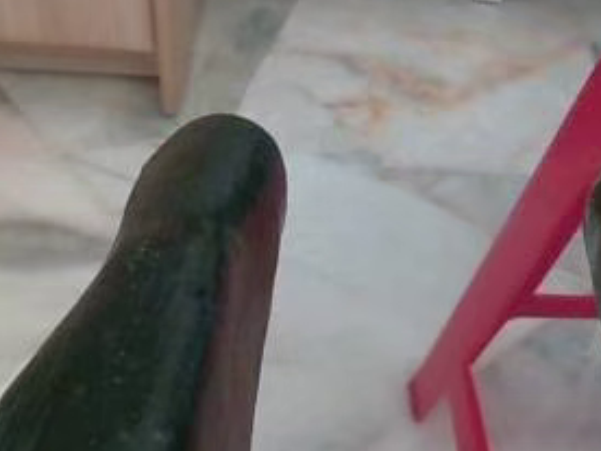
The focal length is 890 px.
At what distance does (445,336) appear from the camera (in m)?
0.702

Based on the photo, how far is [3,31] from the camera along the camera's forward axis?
2.953 feet

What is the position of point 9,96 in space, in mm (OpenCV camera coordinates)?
(-314, -141, 984)

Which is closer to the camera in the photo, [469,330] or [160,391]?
[160,391]

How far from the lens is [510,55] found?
108.8cm

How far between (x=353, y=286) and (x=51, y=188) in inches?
12.61

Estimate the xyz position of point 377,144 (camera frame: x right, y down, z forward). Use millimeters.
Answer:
(88, -89, 974)

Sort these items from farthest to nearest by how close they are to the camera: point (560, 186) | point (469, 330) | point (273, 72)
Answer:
point (273, 72) → point (469, 330) → point (560, 186)

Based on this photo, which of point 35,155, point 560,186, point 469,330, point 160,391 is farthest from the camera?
point 35,155

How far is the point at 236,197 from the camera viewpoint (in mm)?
87

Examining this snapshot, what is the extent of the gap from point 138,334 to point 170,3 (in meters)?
0.851

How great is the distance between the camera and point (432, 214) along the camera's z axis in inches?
36.08

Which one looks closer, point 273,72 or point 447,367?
point 447,367

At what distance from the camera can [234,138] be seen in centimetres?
9.8

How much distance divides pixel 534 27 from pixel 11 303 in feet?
2.360

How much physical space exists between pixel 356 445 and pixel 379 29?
0.556 meters

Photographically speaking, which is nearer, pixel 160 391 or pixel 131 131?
pixel 160 391

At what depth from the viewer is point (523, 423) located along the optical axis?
0.776 metres

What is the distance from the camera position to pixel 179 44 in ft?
3.076

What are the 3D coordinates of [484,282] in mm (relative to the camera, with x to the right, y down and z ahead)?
(130, 40, 618)

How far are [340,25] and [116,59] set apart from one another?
0.307 meters

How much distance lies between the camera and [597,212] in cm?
10.1

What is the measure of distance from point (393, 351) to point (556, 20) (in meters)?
0.567
